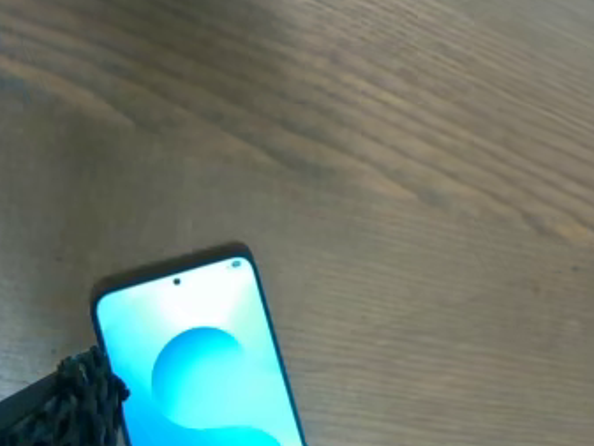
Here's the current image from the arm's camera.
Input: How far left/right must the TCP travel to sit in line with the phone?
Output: 8.4 cm to the left
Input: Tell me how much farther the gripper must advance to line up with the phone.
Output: 13.9 cm
